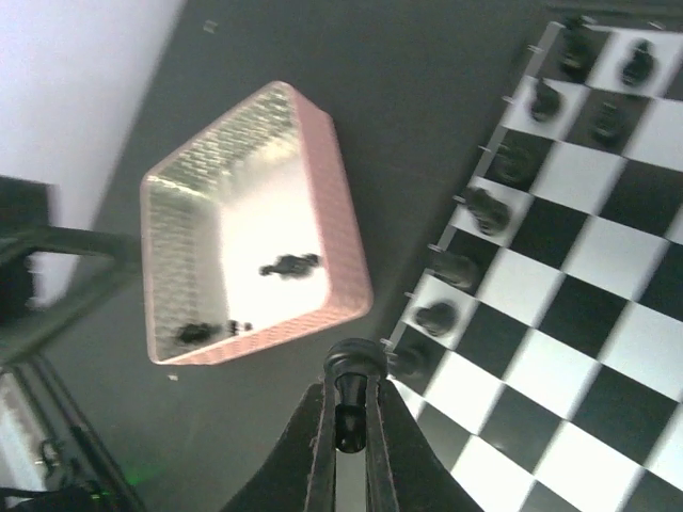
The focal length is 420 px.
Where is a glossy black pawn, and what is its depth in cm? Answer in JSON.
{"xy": [546, 104], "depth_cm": 21.5}
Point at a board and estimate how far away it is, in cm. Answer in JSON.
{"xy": [546, 397], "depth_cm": 20.1}
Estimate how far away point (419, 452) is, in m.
0.060
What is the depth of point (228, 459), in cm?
32.3
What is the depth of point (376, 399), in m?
0.078
